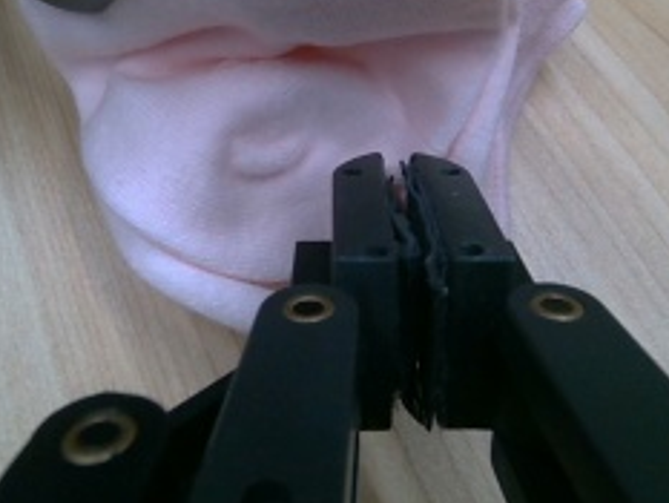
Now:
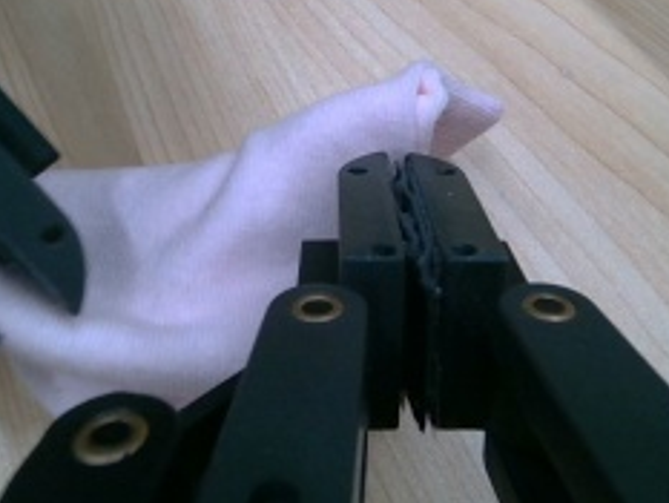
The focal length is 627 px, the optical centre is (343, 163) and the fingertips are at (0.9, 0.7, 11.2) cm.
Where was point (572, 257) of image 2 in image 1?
[630, 130]
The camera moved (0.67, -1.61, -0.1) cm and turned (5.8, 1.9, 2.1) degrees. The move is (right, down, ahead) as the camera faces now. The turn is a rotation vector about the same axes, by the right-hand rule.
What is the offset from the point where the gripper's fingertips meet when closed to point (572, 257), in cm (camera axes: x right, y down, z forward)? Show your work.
Match in image 1: (630, 130)
Lens distortion: small
With the camera's turn undone = (630, 130) rotated by (-5.8, -1.9, -2.1) degrees = (605, 184)
Parallax in y = 184 − 257 = -73 px
Pixels from centre = 184 − 163 = 21 px
Depth = (focal length × move down − pixels from centre × move ahead) ÷ parallax = (627 × (-1.61) − 21 × (-0.1)) ÷ (-73) = (-1009.47 − (-2.1)) ÷ (-73) = -1007.37 ÷ (-73) = 13.8 cm
Right of the camera = (x − centre x) × depth ÷ focal length = (572 − 343) × 13.8 ÷ 627 = 5.0 cm
Down from the camera = (y − centre y) × depth ÷ focal length = (257 − 163) × 13.8 ÷ 627 = 2.1 cm
Offset = (right, down, depth) − fingertips = (5.0, 2.1, 13.8) − (0.9, 0.7, 11.2) = (4.1, 1.4, 2.6) cm
Between the fingers? no
